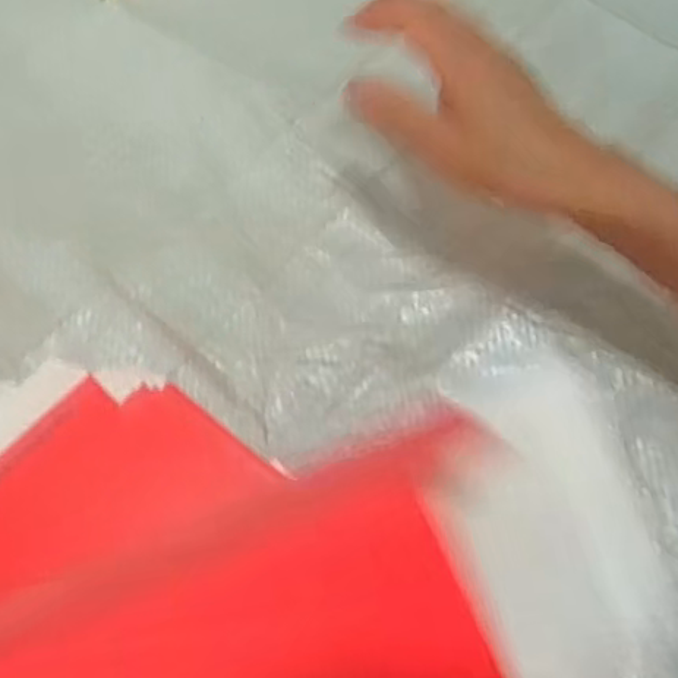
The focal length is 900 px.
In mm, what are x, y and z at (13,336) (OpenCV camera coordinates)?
(-171, -4, 466)

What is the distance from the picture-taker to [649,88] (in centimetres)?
51.9

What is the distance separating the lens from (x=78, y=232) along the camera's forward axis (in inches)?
19.22

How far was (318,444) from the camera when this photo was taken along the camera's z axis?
0.454 metres

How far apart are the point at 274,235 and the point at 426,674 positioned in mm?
291

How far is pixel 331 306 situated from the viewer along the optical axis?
0.467m

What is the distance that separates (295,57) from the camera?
1.728ft

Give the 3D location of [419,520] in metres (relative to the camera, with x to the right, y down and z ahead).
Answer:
(0.020, 0.044, 0.241)

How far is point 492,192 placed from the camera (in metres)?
0.387

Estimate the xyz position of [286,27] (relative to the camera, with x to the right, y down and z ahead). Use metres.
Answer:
(-0.034, -0.196, 0.538)

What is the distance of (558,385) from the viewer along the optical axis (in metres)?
0.304

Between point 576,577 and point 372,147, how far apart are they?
282 mm

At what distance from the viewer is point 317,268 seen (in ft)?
1.565

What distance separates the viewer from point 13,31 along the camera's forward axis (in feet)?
1.773
